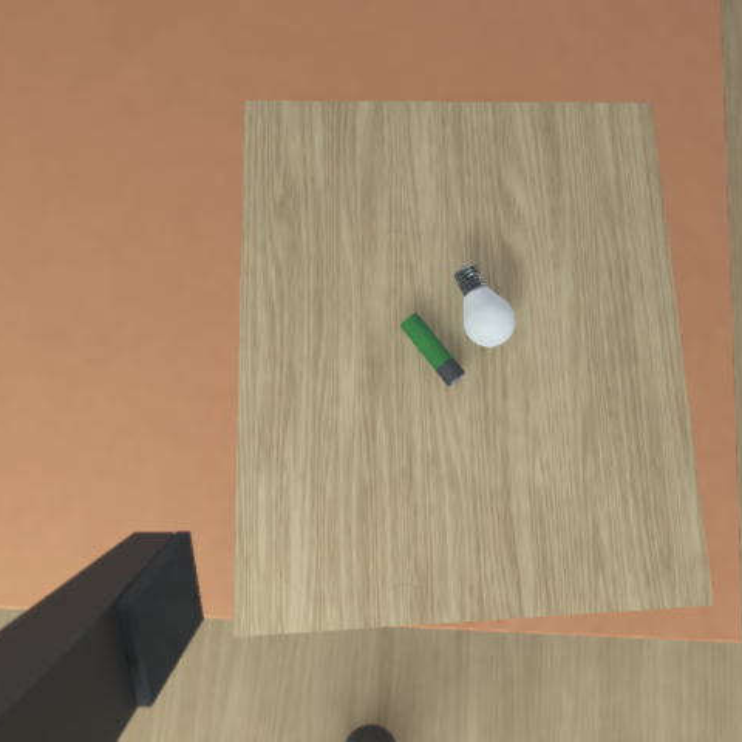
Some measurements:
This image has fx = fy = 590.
the battery seen at <432, 350> distance (gripper tips) = 28.1 centimetres
alignment offset from the gripper's centerline to the point at <402, 255> = left 4.8 centimetres, up 1.7 centimetres
the point at <620, 257> lateral offset from the gripper axis = right 10.1 centimetres
gripper advance to level with the bulb seen at <483, 309> = 27.5 centimetres
the point at <449, 538> lateral displacement from the gripper axis = left 1.5 centimetres
